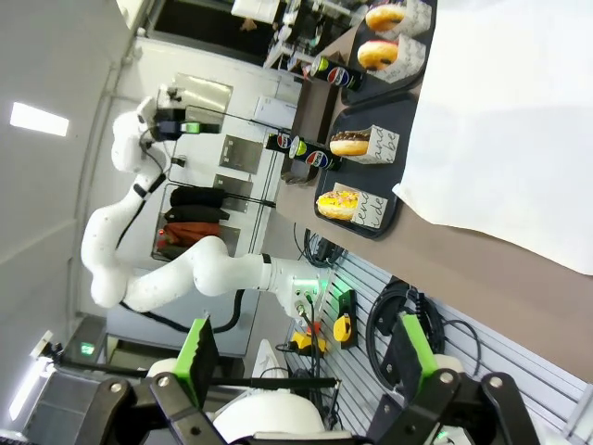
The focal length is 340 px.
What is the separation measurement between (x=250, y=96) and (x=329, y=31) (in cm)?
152.1

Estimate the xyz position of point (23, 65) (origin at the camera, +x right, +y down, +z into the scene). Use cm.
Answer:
(-193.1, -120.8, 164.6)

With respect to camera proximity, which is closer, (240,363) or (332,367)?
(332,367)

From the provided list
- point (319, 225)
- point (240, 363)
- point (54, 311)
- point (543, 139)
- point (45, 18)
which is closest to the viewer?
point (543, 139)

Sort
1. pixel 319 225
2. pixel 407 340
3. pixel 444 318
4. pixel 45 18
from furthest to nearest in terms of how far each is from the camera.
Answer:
pixel 45 18 → pixel 319 225 → pixel 444 318 → pixel 407 340

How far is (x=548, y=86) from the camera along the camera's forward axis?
9.30 inches

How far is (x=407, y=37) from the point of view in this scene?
1.522ft

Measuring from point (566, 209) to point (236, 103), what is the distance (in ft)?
12.808

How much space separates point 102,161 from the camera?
3591 millimetres

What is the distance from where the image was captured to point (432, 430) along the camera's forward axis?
6.7 centimetres

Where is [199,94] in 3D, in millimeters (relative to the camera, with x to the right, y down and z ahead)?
(-1079, -1631, 3651)

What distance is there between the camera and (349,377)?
72.8cm

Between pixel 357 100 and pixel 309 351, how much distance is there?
2.067 ft

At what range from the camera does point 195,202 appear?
3823 mm

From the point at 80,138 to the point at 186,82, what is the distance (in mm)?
1411

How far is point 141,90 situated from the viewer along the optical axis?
3.527m

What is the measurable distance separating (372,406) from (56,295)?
11.417 feet

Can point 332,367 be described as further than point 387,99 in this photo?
Yes

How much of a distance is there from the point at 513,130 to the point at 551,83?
0.067 meters

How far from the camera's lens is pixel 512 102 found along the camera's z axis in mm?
284

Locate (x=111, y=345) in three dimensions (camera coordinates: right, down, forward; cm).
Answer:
(-225.7, 140.8, 367.7)

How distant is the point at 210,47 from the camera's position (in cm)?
362.1

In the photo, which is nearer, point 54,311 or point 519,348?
point 519,348
